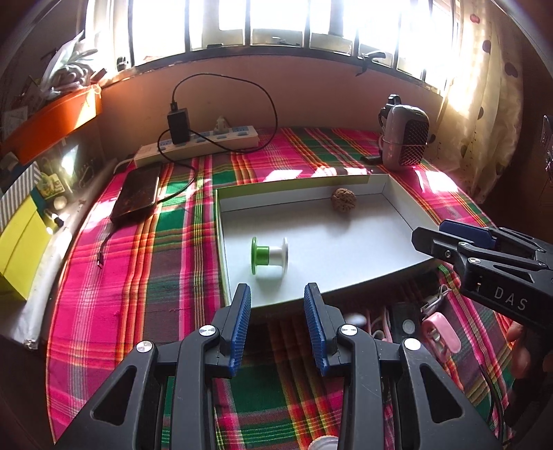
How far into the scene is the small heater at pixel (404, 138), counting from the camera, in cm?
30.0 cm
Checking: how far is the green-and-white spool at pixel (270, 255) from my camera right now, in cm?
17.8 cm
quick check: the brown walnut at pixel (343, 197) or the power strip at pixel (200, 143) closer to cam?
the brown walnut
what depth is the spot at (283, 319) at
Answer in cm.
16.5 cm
Depth reading at the shallow white box lid at pixel (397, 197), in cm?
26.3 cm
What's the as-the-crow-flies distance from the brown walnut at pixel (343, 197) to the green-and-white spool at pixel (270, 255), in cm?
12.3 cm
Depth of the pink clip at pixel (440, 332) from the viewer, in cm?
12.8 cm
Estimate the distance from the camera to the phone at pixel (137, 195). Answer in cm.
26.3 cm
